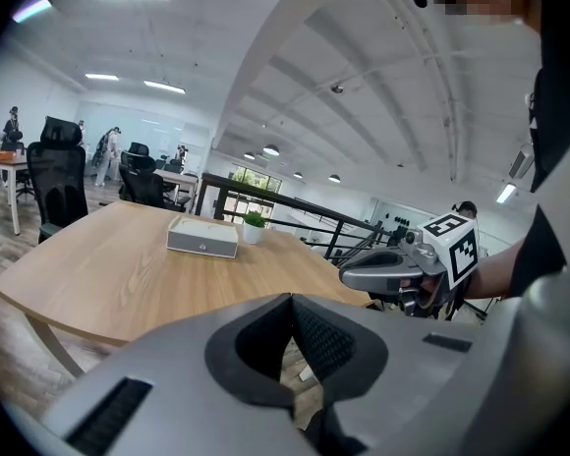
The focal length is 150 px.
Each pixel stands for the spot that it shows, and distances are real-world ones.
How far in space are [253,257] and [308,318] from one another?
554mm

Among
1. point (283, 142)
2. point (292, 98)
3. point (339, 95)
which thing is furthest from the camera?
point (283, 142)

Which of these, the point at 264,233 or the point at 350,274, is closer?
the point at 350,274

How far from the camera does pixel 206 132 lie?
160.72 inches

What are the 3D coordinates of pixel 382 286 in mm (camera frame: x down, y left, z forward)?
(76, -124, 162)

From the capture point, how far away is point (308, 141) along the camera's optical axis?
16.735 ft

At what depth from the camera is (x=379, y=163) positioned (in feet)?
16.645

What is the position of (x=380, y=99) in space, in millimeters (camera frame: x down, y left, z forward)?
(-2636, -1946, 2095)

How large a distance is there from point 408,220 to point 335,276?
23.423ft

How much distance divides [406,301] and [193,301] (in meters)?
0.421

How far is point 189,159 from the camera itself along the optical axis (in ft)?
13.796

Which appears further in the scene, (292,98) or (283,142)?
(283,142)

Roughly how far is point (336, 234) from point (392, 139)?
4039mm

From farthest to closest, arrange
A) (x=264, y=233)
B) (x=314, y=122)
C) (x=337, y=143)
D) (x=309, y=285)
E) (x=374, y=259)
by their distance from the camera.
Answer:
(x=337, y=143) → (x=314, y=122) → (x=264, y=233) → (x=309, y=285) → (x=374, y=259)

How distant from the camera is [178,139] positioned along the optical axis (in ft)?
12.006

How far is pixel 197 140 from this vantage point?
4110 mm

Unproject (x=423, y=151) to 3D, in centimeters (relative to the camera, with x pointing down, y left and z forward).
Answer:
(-230.2, -418.6, 315.0)

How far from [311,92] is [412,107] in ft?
7.720

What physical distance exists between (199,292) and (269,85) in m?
4.549

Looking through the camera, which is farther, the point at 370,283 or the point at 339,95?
the point at 339,95

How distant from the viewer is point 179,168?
3.202 meters

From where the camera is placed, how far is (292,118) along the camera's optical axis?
389.8 cm

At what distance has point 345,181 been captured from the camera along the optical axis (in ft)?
20.172
